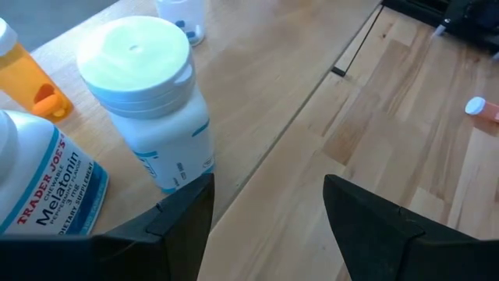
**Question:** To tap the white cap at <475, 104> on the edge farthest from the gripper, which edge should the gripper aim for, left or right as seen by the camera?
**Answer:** Right

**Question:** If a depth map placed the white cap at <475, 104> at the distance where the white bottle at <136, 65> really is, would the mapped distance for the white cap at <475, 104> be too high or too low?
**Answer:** Too low

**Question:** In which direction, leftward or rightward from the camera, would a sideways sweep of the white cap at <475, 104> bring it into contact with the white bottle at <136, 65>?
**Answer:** Leftward

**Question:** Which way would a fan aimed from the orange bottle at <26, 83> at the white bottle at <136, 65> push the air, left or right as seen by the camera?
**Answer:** Right

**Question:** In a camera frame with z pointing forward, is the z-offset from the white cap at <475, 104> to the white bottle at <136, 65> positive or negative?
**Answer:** Negative

